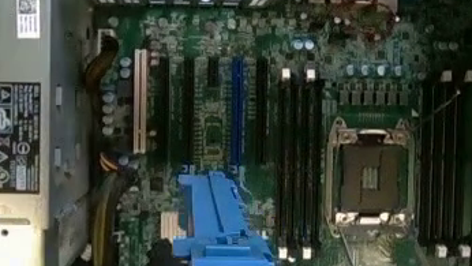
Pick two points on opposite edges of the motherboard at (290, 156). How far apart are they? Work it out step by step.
Physical size ≈ 30.7 cm
Edges: (107, 156), (464, 156)
Size in the image = 464 - 107 = 357 px
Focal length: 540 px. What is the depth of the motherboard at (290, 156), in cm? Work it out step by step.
Distance from the camera = focal length * physical size / size in the image = 540 * 30.7 / 357 = 46.4 cm
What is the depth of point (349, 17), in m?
0.458
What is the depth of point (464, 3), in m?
0.464
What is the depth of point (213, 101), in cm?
46.2
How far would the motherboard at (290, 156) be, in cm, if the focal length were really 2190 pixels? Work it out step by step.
Distance from the camera = focal length * physical size / size in the image = 2190 * 30.7 / 357 = 188.3 cm
